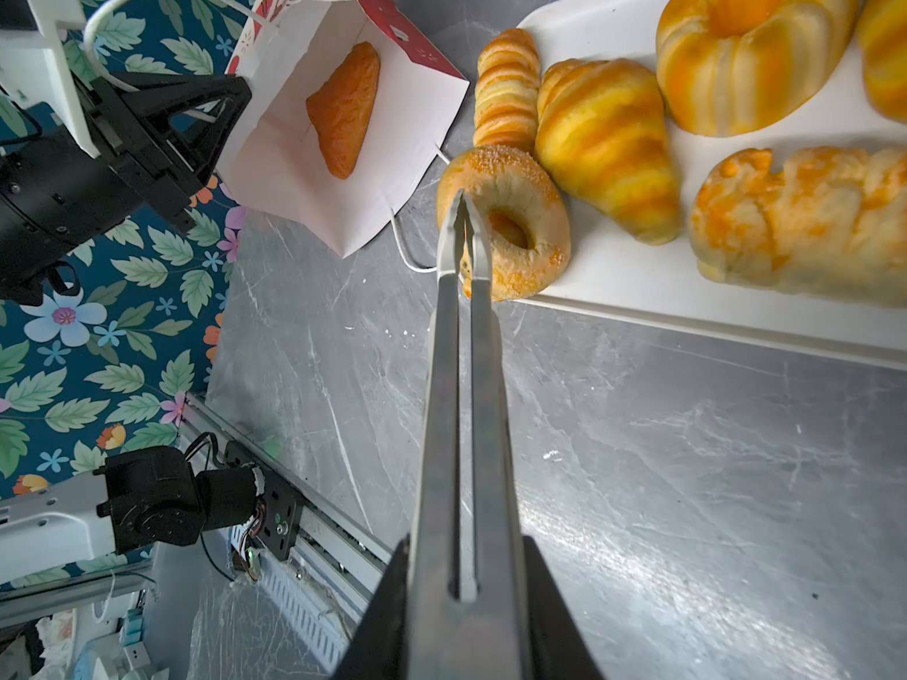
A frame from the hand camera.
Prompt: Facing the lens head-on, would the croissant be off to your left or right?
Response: Left.

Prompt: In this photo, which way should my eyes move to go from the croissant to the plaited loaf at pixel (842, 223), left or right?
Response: Right.

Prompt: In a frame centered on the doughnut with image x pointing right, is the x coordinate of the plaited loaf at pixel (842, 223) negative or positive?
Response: Positive.

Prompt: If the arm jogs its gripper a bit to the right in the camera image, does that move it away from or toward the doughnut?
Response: Toward.

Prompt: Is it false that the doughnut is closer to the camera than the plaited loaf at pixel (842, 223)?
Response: Yes.

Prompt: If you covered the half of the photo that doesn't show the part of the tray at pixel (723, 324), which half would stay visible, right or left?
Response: Right.

